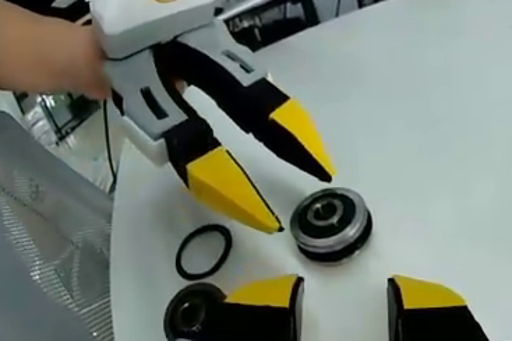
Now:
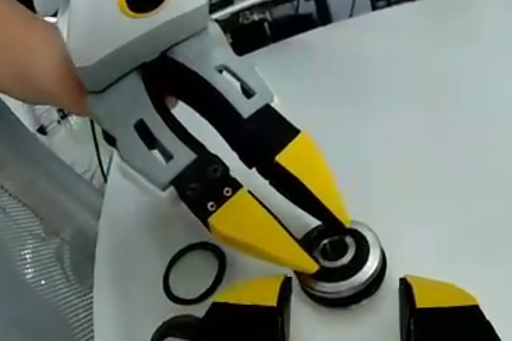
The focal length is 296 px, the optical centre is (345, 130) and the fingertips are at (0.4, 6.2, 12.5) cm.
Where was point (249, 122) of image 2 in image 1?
[248, 89]
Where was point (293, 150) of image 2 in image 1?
[285, 109]
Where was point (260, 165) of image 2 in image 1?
[255, 128]
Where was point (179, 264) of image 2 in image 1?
[190, 245]
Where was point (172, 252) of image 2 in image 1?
[183, 235]
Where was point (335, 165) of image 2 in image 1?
[322, 129]
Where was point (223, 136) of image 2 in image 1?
[224, 109]
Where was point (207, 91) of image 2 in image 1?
[212, 68]
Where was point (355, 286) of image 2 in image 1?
[343, 240]
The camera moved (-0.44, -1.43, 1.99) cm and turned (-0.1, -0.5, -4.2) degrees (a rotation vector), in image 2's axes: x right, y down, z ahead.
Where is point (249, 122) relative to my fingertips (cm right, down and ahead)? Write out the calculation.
Same point in image 1: (248, 89)
Lens distortion: too large to triangulate
Estimated depth: about 13.2 cm
Right of the camera: about -4.5 cm
Down from the camera: about -0.4 cm
From the fingertips = (right, down, depth) - fingertips = (-4.5, -0.4, 13.2) - (0.4, 6.2, 12.5) = (-4.9, -6.6, 0.7) cm
Between the fingers? no
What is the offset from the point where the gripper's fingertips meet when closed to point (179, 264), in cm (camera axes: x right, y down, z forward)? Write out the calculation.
Same point in image 1: (190, 245)
Lens distortion: too large to triangulate
Estimated depth: about 14.9 cm
Right of the camera: about -10.3 cm
Down from the camera: about 8.3 cm
From the fingertips = (right, down, depth) - fingertips = (-10.3, 8.3, 14.9) - (0.4, 6.2, 12.5) = (-10.7, 2.1, 2.4) cm
Between the fingers? no
